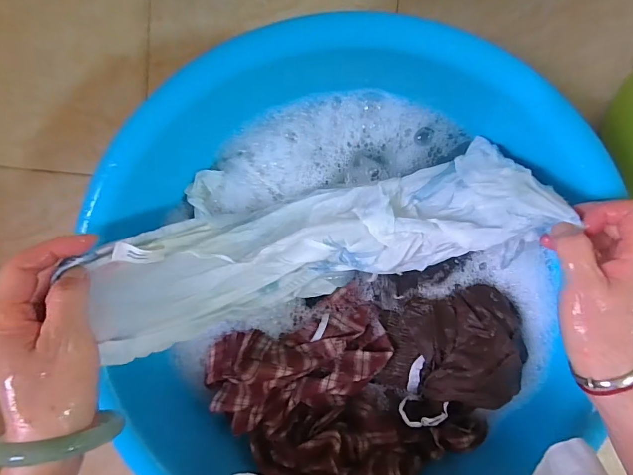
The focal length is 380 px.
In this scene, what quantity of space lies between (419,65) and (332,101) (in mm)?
95

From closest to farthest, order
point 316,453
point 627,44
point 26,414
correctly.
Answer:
point 26,414, point 316,453, point 627,44

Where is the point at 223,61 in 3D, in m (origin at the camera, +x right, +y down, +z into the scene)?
(-0.078, -0.151, 0.335)

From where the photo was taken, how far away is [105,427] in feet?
0.850

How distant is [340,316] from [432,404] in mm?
131

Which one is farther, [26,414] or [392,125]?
[392,125]

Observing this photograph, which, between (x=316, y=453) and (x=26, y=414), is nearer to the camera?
(x=26, y=414)

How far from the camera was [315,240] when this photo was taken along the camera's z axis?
362mm

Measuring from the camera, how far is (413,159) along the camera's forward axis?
1.314 ft

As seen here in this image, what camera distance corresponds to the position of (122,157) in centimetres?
33.9

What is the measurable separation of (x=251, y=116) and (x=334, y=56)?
102 mm

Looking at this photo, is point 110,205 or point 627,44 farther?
point 627,44

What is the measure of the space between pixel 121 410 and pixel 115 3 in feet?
1.527

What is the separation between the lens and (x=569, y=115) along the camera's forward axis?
297 millimetres

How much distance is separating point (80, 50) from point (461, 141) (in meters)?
0.474

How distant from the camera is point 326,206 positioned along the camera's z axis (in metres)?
0.392

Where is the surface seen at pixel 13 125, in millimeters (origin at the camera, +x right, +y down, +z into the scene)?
(-376, -140, 513)

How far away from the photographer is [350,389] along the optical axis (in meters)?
0.405

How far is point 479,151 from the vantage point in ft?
1.182

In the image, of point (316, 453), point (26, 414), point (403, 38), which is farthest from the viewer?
point (316, 453)

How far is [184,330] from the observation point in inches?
12.82

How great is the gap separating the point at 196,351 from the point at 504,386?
32.8cm

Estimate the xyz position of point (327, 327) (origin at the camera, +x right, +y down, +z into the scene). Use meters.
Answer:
(0.013, 0.096, 0.408)
